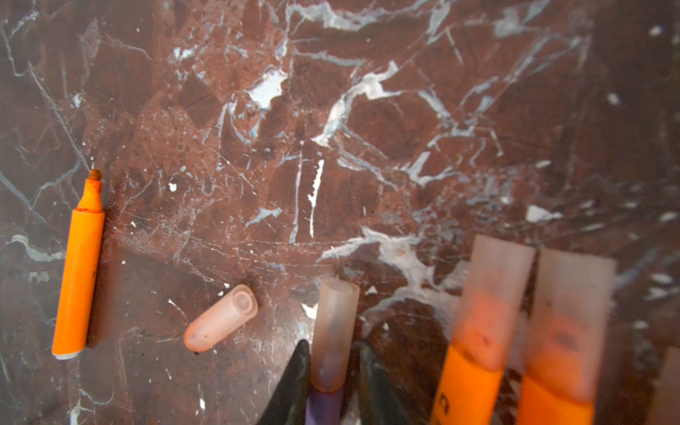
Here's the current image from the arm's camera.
Q: Suppose the picture were reflected as in a mirror. Where would the pinkish pen cap at 234,309 sit relative to the gripper, left or right?
A: left B: right
A: B: right
Q: If you stood in front of the camera looking at it, would the pinkish pen cap at 234,309 be on your right?
A: yes B: no
A: A: yes
